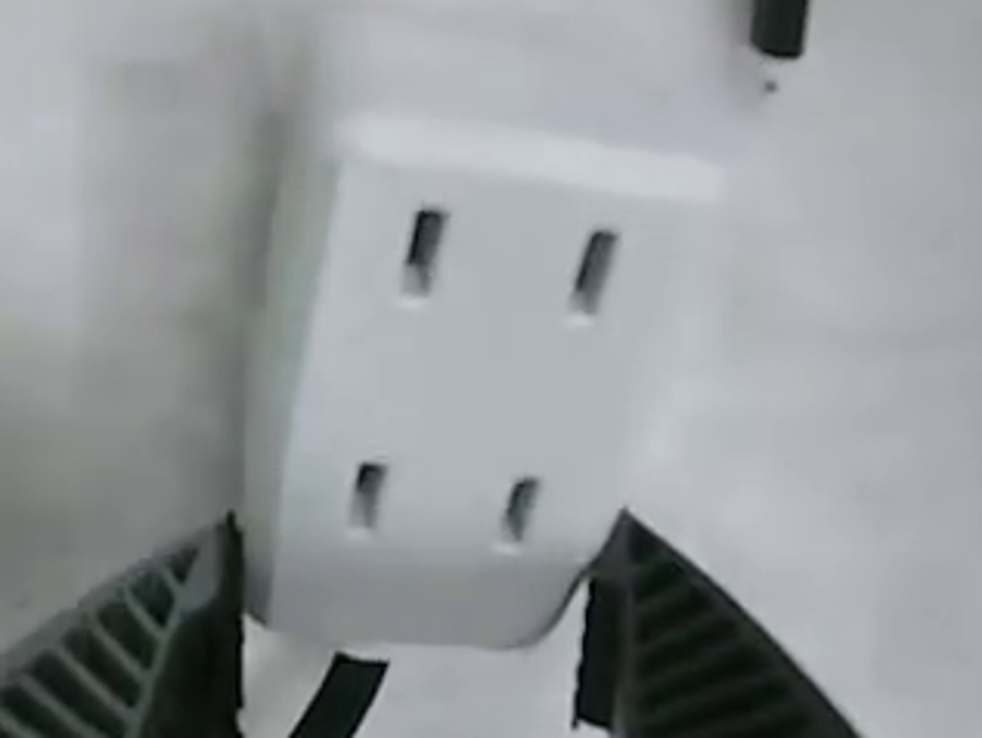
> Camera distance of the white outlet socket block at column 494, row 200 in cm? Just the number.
9.6
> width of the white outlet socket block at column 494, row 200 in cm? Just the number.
3.1
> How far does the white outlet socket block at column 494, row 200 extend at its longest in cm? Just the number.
4.9
